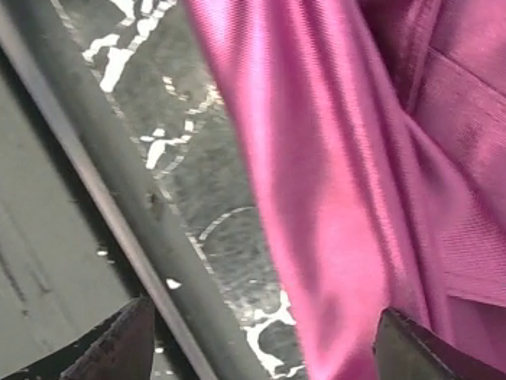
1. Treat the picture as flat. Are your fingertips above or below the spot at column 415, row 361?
above
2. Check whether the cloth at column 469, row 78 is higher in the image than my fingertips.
yes
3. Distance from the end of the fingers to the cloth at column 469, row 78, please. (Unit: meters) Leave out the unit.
0.089
